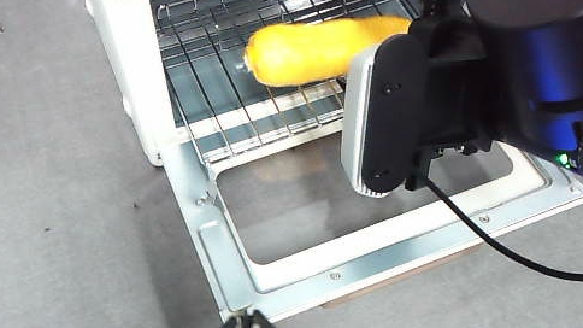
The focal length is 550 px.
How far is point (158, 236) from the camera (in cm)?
44.5
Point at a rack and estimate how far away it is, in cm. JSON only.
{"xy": [215, 85], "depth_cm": 45.0}
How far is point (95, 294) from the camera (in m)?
0.423
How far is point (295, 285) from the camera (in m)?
0.373
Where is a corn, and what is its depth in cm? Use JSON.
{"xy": [317, 48], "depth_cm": 39.0}
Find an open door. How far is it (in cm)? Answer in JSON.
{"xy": [251, 267], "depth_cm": 38.5}
